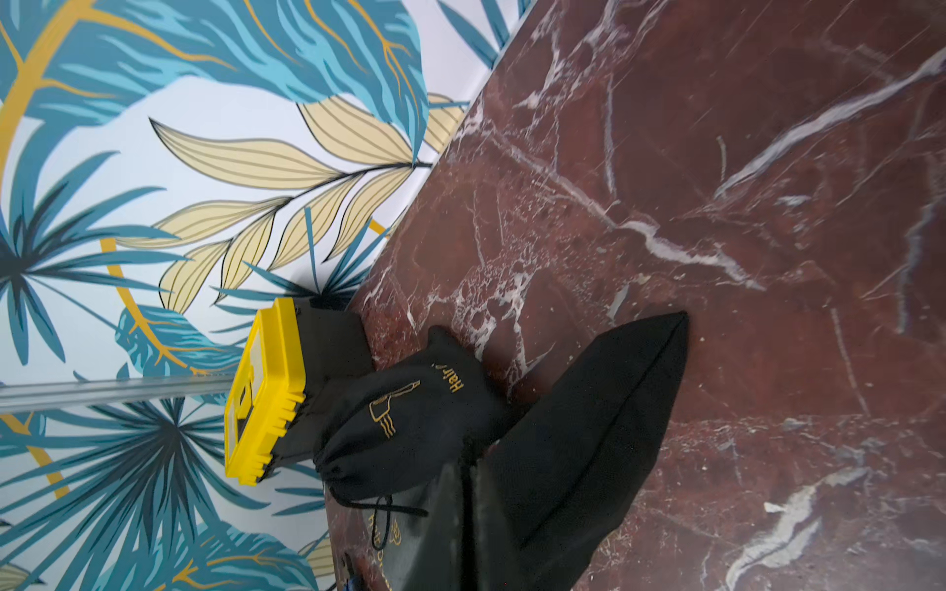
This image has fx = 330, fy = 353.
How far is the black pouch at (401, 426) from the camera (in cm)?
34.7
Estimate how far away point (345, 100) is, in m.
0.455
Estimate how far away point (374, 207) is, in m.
0.601
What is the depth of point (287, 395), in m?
0.504
